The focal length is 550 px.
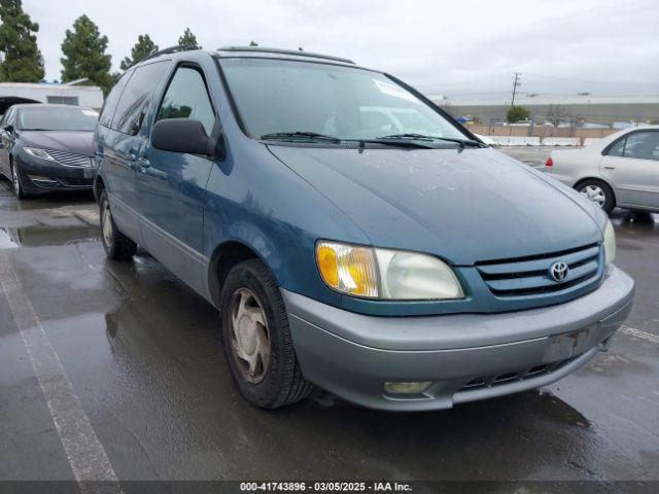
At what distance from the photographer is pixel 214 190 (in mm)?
2793

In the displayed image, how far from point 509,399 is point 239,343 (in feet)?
4.76

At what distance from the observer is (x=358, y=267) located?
2115 mm

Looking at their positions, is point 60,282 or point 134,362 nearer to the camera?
point 134,362

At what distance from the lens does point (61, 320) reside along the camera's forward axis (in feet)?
12.5

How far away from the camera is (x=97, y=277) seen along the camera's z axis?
4.76m

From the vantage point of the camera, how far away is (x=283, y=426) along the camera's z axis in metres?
2.58

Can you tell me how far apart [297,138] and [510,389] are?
160 cm

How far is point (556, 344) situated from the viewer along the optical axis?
222 centimetres

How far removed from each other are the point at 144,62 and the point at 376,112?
7.68 ft

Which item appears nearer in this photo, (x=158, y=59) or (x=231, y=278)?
(x=231, y=278)

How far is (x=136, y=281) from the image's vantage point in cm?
464

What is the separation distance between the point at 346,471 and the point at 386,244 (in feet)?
3.20

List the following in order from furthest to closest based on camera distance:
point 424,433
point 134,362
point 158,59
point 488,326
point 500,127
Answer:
point 500,127 → point 158,59 → point 134,362 → point 424,433 → point 488,326

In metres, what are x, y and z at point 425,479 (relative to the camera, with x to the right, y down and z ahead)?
(0.40, 0.96, 2.25)

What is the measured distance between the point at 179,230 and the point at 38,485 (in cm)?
152

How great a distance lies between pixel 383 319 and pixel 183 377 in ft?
4.83

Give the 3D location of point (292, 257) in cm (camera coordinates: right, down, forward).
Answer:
(-15, 4, 225)

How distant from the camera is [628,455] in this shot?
2.44 m

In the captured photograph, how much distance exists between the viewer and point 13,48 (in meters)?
32.6

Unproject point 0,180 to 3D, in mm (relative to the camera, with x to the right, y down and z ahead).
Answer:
(-6781, -1369, 11242)

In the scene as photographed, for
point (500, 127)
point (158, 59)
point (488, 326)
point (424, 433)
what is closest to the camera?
point (488, 326)

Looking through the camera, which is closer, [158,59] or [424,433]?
[424,433]
